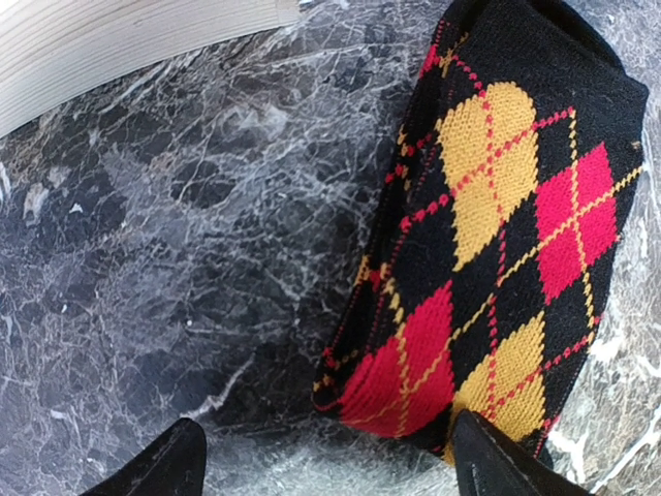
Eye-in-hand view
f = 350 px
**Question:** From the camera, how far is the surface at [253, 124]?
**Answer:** 101 millimeters.

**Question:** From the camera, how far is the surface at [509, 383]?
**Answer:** 86 millimeters.

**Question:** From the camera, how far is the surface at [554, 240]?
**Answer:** 87 millimeters.

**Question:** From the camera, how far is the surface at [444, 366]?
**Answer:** 84 millimeters.

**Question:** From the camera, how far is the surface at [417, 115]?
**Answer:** 96 millimeters.

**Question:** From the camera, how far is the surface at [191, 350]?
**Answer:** 102 millimeters.

